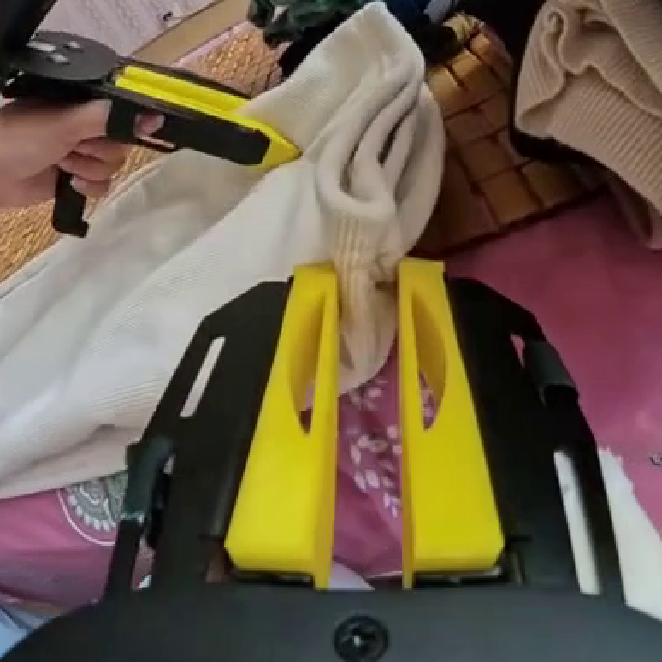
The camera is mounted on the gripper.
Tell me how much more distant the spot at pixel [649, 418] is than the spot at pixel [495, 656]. 14.8 cm.
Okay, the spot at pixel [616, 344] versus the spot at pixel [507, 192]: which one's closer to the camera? The spot at pixel [616, 344].
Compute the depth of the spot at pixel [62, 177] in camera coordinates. 26.5 cm.
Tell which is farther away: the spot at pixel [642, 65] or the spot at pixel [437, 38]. The spot at pixel [437, 38].
